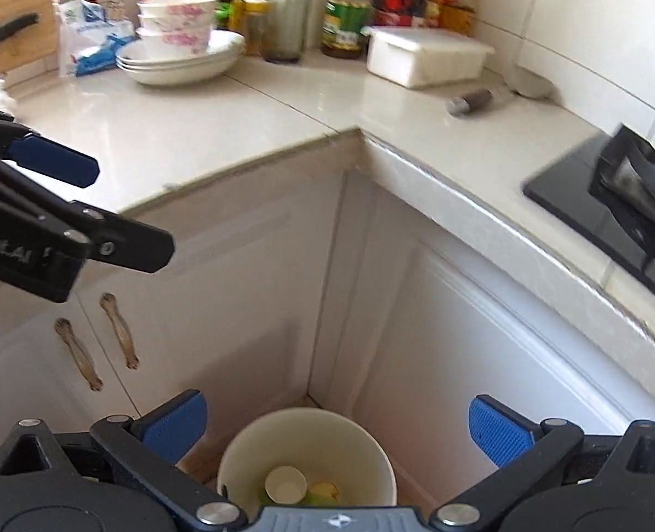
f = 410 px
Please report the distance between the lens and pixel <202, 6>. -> 42.5 cm.
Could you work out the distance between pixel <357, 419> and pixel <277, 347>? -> 26.8 cm.
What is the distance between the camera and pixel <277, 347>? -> 73.8 cm.
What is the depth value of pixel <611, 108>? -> 61.8 cm.
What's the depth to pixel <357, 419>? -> 84.9 cm.
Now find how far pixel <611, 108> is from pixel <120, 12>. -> 91.6 cm.
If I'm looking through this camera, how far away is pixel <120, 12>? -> 53.5 cm.
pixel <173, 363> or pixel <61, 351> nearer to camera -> Pixel <61, 351>.
